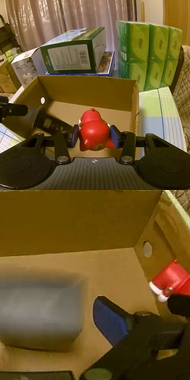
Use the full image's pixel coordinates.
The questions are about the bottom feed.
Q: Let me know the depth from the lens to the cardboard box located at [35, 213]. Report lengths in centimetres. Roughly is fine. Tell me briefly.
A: 32 centimetres or so.
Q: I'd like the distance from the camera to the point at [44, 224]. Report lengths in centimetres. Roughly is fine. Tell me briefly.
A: 34 centimetres or so.
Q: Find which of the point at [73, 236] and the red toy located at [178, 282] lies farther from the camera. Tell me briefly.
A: The point at [73, 236], I'd say.
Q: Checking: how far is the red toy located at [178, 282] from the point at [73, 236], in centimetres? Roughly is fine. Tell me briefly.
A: About 19 centimetres apart.
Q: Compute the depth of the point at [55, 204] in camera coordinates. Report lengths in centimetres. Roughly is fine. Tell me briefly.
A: 31 centimetres from the camera.
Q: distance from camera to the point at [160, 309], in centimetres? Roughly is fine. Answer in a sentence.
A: The point at [160, 309] sits about 40 centimetres away.
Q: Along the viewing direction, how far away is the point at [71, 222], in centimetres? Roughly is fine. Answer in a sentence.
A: I'd estimate 35 centimetres.
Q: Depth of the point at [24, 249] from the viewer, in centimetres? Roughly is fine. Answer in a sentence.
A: The point at [24, 249] sits about 37 centimetres away.
